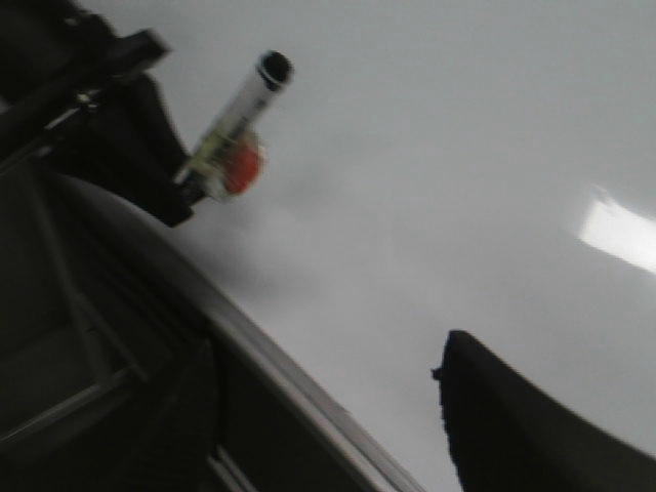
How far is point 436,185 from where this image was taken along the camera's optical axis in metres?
0.338

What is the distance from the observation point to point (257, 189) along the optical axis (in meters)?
0.385

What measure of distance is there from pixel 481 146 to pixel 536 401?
0.277 meters

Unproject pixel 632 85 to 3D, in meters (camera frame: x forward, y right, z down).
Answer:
(0.314, 0.187, -0.093)

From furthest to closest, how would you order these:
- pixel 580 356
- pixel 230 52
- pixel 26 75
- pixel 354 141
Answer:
pixel 230 52
pixel 354 141
pixel 580 356
pixel 26 75

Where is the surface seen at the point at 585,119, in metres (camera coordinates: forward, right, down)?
(0.317, 0.159, -0.073)

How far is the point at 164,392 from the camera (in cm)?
8.7

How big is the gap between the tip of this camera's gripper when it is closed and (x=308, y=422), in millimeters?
211

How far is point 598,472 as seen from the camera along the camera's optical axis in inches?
2.45

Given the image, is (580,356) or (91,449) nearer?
(91,449)

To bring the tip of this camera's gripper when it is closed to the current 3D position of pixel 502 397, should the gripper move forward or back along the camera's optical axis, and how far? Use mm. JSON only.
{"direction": "back", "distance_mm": 34}

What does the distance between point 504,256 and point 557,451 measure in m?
0.251

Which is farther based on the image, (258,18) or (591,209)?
(258,18)

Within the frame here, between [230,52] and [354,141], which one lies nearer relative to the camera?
[354,141]

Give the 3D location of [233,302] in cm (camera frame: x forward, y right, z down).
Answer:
(36.0, -7.1, 4.9)

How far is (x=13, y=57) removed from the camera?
0.235 m

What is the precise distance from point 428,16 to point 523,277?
0.701ft

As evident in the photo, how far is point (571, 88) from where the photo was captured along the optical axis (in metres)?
0.327

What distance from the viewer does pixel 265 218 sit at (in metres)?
0.374

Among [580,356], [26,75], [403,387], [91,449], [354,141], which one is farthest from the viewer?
[354,141]

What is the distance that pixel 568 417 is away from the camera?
7.8cm

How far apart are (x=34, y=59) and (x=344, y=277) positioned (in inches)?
8.29

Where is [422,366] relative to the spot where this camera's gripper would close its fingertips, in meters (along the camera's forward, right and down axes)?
(0.185, 0.054, 0.047)

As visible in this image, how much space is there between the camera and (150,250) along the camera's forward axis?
39.9 cm

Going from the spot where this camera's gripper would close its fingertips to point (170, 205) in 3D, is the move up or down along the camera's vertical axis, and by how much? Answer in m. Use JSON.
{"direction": "up", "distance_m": 0.048}

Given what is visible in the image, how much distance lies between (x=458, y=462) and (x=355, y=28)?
370 millimetres

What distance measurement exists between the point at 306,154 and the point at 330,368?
0.527ft
